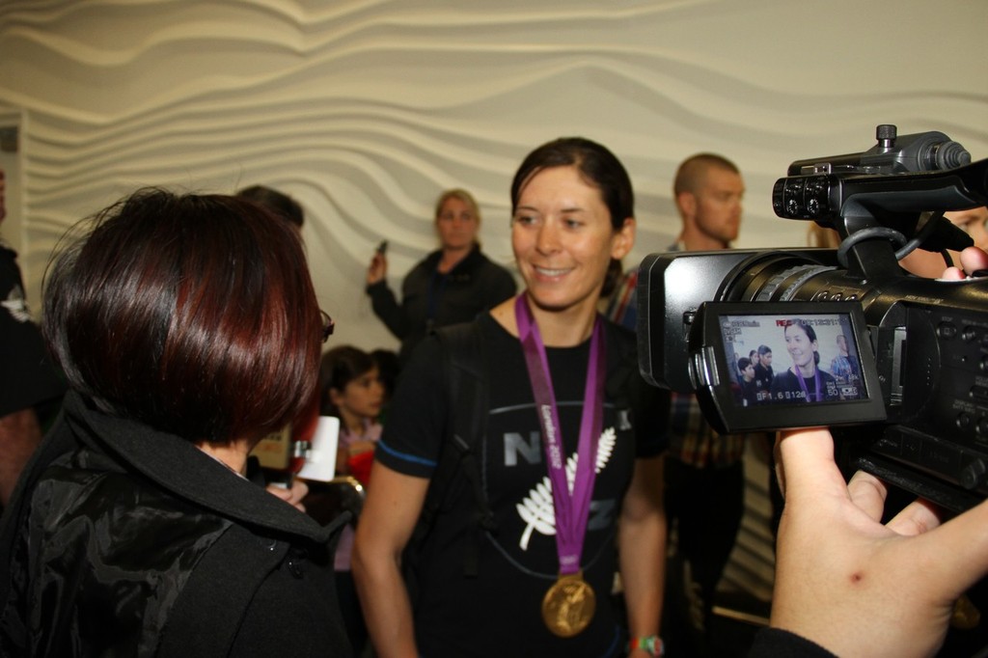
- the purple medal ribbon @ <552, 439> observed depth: 154 centimetres
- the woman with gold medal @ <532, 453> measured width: 36 centimetres
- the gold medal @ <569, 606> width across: 9 centimetres
